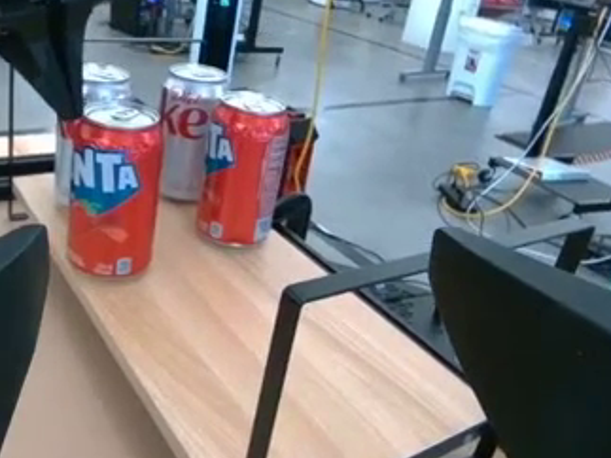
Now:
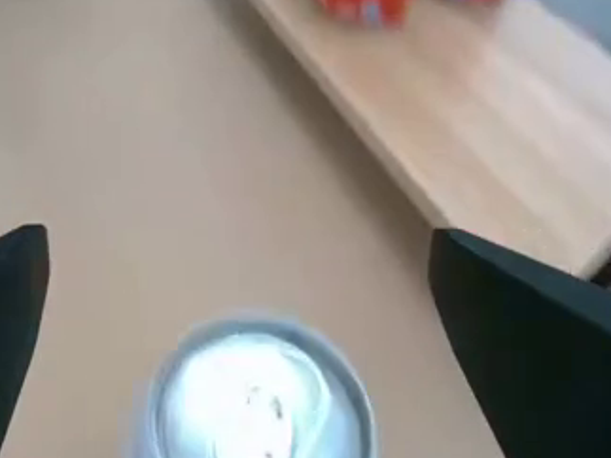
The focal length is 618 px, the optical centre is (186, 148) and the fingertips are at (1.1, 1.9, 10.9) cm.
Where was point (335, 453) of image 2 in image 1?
out of view
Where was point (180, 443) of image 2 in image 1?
out of view
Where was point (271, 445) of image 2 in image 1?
out of view
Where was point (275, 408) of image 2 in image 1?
out of view
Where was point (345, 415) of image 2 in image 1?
out of view
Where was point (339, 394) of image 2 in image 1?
out of view
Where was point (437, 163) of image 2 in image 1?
[178, 385]
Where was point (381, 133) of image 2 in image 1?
[133, 364]
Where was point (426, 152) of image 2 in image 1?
[171, 376]
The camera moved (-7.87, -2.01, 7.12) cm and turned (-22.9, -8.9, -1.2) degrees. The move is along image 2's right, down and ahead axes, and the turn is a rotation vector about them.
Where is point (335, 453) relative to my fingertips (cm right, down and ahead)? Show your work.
Same point in image 1: out of view, so can't triangulate
Depth by eye ≈ 14.1 cm
Right of the camera = (x - centre x) * depth / focal length = (335 - 186) * 14.1 / 618 = 3.4 cm
Down from the camera = (y - centre y) * depth / focal length = (453 - 148) * 14.1 / 618 = 7.0 cm
From the fingertips = (right, down, depth) - fingertips = (3.4, 7.0, 14.1) - (1.1, 1.9, 10.9) = (2.3, 5.1, 3.2) cm
Is that point where the fingertips would close? no
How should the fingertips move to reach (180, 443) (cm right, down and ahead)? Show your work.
Same point in image 1: out of view, so can't triangulate
Depth by eye ≈ 14.5 cm
Right of the camera = (x - centre x) * depth / focal length = (180 - 186) * 14.5 / 618 = -0.1 cm
Down from the camera = (y - centre y) * depth / focal length = (443 - 148) * 14.5 / 618 = 6.9 cm
From the fingertips = (right, down, depth) - fingertips = (-0.1, 6.9, 14.5) - (1.1, 1.9, 10.9) = (-1.2, 5.0, 3.6) cm
Is that point where the fingertips would close? no
